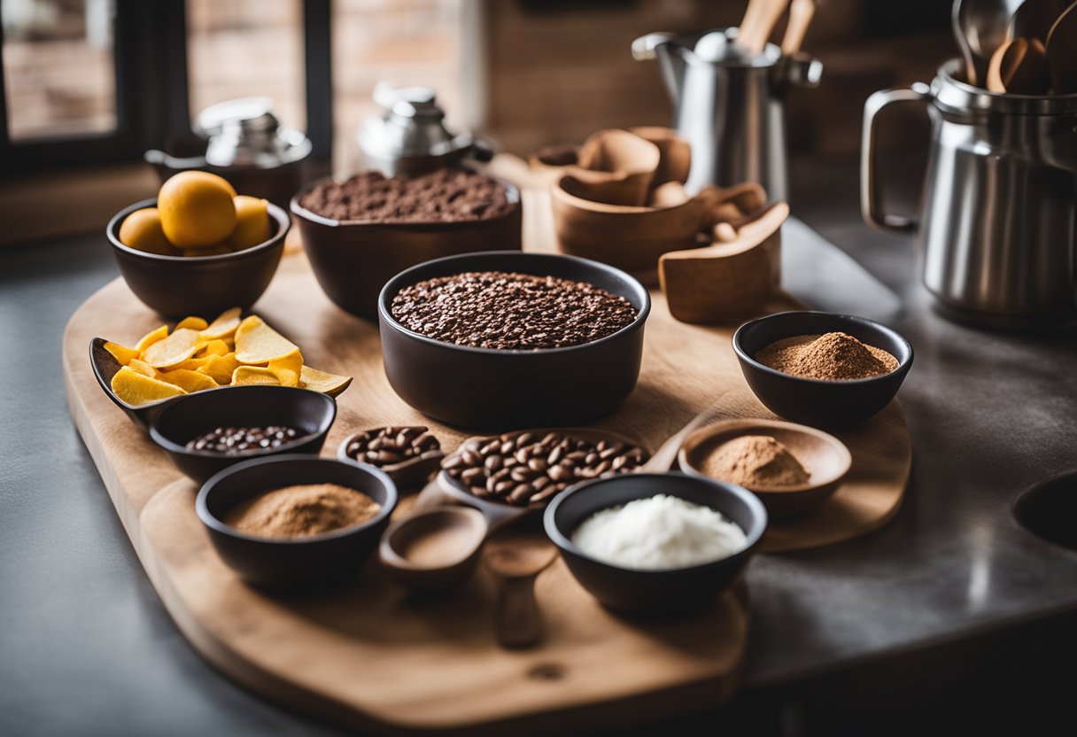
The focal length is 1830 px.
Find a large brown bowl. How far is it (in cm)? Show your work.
Location: (393, 248)
Edges: (312, 260), (520, 228)
Size in pixels = √((520 − 312)² + (260 − 228)²) = 210 px
Real size ≈ 14.5 cm
Distance from the camera = focal length × real size ÷ size in pixels = 1830 × 14.5 ÷ 210 = 126.4 cm
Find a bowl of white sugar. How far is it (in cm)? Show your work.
Location: (654, 538)
Edges: (549, 538), (761, 536)
Size in pixels = √((761 − 549)² + (538 − 536)²) = 212 px
Real size ≈ 11.1 cm
Distance from the camera = focal length × real size ÷ size in pixels = 1830 × 11.1 ÷ 212 = 95.8 cm
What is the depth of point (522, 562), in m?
0.981
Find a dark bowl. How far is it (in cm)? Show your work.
Location: (514, 369)
Edges: (384, 359), (641, 350)
Size in pixels = √((641 − 384)² + (359 − 350)²) = 257 px
Real size ≈ 15.6 cm
Distance from the camera = focal length × real size ÷ size in pixels = 1830 × 15.6 ÷ 257 = 111.1 cm
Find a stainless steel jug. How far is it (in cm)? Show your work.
Location: (729, 105)
Edges: (684, 34), (787, 196)
Size in pixels = √((787 − 684)² + (196 − 34)²) = 192 px
Real size ≈ 15.2 cm
Distance from the camera = focal length × real size ÷ size in pixels = 1830 × 15.2 ÷ 192 = 144.9 cm
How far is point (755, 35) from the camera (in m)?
1.459
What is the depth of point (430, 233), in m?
1.251
